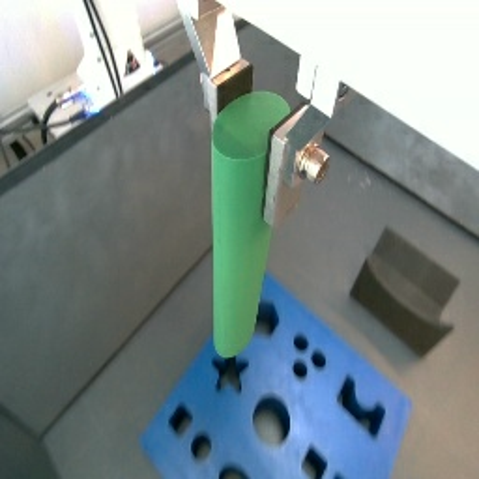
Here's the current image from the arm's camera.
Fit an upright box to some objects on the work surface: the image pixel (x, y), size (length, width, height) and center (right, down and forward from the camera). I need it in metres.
gray curved block: [399, 285]; [0.118, 0.111, 0.065]; [0.252, 0.050, 0.443] m

